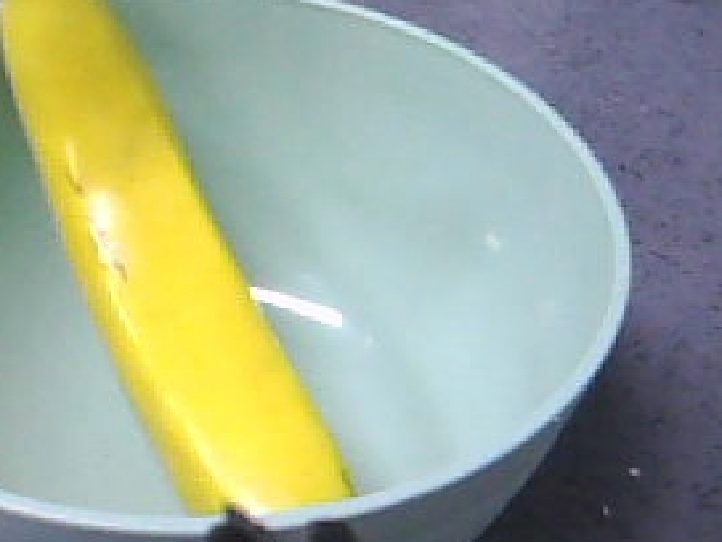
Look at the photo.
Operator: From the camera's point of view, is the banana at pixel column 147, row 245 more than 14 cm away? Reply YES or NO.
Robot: YES.
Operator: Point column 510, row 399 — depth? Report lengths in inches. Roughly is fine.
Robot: 13
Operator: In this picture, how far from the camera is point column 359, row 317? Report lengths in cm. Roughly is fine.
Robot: 38
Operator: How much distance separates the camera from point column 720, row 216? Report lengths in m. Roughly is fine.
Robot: 0.47
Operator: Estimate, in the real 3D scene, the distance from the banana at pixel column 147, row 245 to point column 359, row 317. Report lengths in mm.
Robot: 81
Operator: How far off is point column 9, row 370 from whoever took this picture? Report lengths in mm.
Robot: 344
